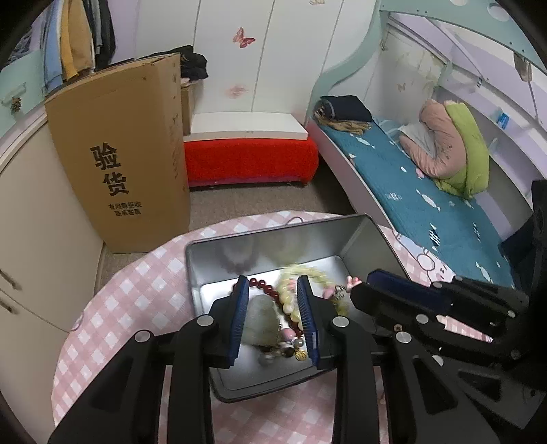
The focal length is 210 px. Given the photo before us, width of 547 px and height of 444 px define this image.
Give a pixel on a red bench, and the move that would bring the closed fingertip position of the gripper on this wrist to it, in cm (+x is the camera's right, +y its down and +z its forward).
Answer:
(249, 160), offset (-13.9, -41.2, 98.2)

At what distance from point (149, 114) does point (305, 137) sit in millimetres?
873

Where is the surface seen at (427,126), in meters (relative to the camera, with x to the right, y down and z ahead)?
(1.038, -0.702, 1.035)

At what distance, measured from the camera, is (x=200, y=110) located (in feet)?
3.688

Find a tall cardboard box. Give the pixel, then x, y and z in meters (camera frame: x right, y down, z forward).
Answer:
(119, 153), at (-0.499, -0.243, 0.515)

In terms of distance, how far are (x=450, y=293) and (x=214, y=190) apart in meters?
1.286

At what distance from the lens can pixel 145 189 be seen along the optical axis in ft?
2.166

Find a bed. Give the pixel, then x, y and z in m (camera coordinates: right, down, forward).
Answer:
(410, 191), at (0.676, -0.190, 0.888)

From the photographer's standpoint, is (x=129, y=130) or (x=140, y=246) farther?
(x=140, y=246)

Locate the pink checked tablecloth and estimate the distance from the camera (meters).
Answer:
(136, 301), 0.152 meters

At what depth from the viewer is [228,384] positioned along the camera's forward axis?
12.5cm

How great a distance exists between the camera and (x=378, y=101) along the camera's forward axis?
1.274 m

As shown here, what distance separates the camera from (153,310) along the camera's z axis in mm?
151

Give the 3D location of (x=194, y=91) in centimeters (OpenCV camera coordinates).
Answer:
(-48.2, -82.8, 101.1)

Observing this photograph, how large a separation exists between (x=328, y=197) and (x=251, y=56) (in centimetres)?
104.8

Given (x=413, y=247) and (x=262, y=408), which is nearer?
(x=262, y=408)

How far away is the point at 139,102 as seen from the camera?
16.34 inches

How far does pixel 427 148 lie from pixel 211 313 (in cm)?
150.0

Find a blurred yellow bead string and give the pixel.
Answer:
(303,270)

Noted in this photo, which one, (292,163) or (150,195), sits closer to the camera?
(150,195)

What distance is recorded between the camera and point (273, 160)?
1151 mm

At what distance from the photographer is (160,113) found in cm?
48.3

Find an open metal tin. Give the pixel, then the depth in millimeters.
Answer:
[273, 235], 145 millimeters
